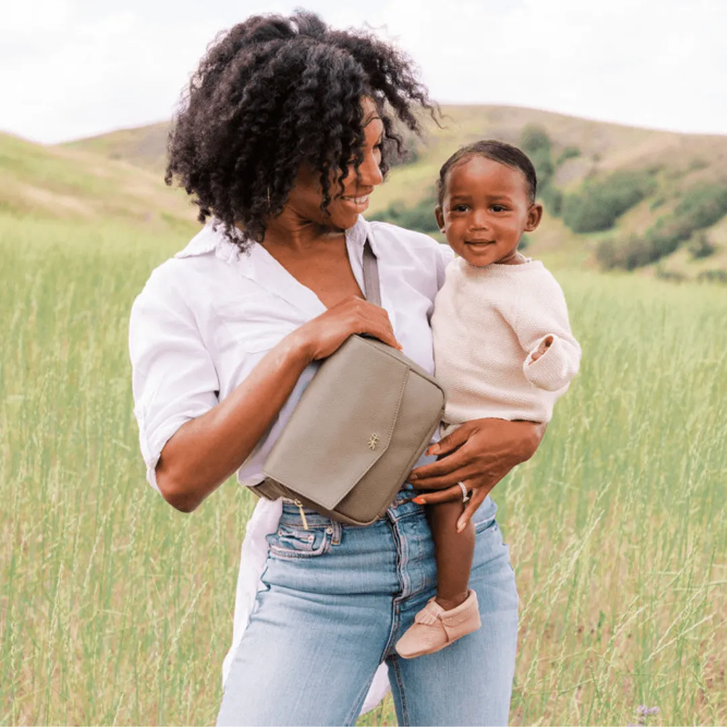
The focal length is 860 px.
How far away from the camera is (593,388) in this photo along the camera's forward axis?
384 cm

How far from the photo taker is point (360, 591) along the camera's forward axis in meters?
1.44

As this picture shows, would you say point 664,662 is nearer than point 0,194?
Yes

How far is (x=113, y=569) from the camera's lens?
2.48 metres

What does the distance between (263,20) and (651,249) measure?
1323 inches

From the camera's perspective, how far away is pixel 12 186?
25.3 metres

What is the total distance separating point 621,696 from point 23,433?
87.9 inches

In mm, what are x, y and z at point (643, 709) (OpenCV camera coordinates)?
(717, 886, 2195)

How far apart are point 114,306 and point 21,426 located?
1.97 metres

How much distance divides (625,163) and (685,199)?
4.94 m

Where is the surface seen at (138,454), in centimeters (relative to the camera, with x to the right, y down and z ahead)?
(-82, 33, 311)

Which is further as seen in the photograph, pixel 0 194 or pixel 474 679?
pixel 0 194

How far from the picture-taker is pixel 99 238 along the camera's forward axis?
29.7 ft

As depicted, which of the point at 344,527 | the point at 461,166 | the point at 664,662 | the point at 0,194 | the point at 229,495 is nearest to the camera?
the point at 344,527

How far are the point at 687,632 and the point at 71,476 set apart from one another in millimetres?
2093

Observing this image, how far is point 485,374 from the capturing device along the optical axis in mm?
1679

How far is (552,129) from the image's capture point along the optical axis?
143 ft

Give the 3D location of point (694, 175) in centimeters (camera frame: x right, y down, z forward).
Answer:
(1434, -815, 3712)

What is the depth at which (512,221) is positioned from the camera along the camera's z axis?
5.72ft

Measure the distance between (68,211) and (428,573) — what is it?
82.3 feet

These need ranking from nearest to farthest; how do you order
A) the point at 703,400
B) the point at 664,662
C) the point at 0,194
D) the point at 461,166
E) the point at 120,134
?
the point at 461,166, the point at 664,662, the point at 703,400, the point at 0,194, the point at 120,134

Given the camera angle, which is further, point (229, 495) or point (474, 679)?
point (229, 495)

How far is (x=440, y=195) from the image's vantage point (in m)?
1.86
